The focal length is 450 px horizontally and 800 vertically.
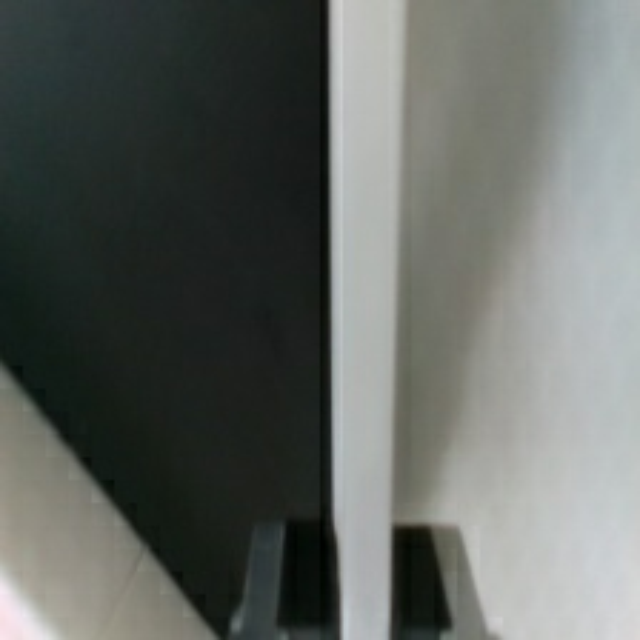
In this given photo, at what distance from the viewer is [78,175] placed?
0.119 metres

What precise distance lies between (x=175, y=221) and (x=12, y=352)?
0.197 ft

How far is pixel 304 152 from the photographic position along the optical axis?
110mm

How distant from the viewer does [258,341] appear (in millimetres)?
123

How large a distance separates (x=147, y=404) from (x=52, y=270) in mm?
33

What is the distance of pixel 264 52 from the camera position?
10.7cm

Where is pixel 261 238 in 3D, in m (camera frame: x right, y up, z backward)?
(-0.016, 0.011, -0.117)

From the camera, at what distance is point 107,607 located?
13.0cm

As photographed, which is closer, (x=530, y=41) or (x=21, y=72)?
(x=530, y=41)

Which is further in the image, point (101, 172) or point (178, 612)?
point (178, 612)

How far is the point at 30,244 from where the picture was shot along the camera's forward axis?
12.6cm

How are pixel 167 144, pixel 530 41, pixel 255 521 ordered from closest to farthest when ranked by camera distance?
pixel 530 41 → pixel 167 144 → pixel 255 521

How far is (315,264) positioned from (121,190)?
0.052m

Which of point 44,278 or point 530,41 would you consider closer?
point 530,41

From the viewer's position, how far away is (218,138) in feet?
0.369

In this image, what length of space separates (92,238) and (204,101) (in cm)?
3.9

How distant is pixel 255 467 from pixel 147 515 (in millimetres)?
38

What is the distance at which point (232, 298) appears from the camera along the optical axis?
0.122 meters

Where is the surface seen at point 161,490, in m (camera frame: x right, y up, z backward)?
(-0.050, -0.030, -0.139)

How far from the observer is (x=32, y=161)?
0.120m

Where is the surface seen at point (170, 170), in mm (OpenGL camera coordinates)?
(-40, 21, -116)

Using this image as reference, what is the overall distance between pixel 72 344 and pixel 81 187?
28 millimetres

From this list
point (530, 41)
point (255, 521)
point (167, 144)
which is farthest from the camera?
point (255, 521)
